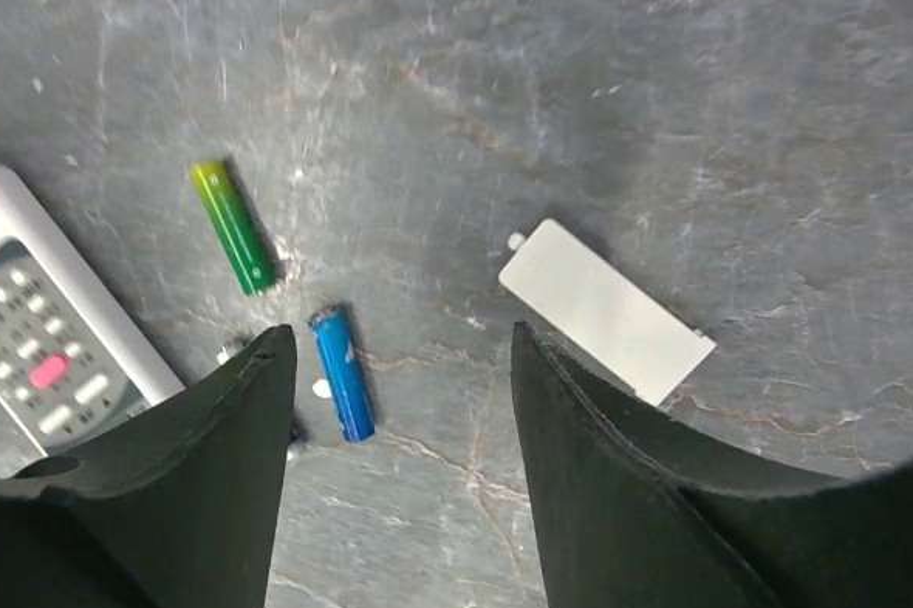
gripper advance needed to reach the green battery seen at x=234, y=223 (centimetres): 5.8
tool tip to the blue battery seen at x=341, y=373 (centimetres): 6.5
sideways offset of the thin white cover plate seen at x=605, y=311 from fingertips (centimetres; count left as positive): -5.9
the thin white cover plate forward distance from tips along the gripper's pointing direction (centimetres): 3.1
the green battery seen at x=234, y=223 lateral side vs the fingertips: left
